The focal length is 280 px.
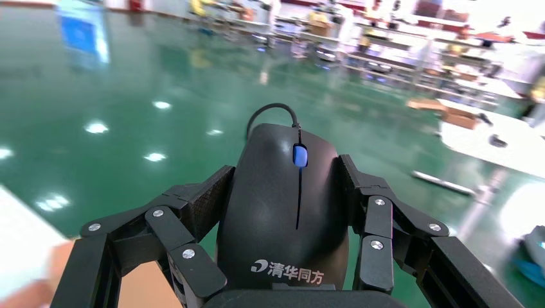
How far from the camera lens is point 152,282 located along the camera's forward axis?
0.44 metres

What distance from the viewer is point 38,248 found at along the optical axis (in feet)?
1.64

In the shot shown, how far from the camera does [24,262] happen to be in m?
0.47

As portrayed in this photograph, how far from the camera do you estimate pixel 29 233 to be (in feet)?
1.72

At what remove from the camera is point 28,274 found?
452 millimetres

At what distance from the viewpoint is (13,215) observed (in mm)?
554

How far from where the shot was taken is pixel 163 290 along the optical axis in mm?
430

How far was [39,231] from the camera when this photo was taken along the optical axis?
53.4 cm

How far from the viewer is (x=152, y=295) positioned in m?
0.42
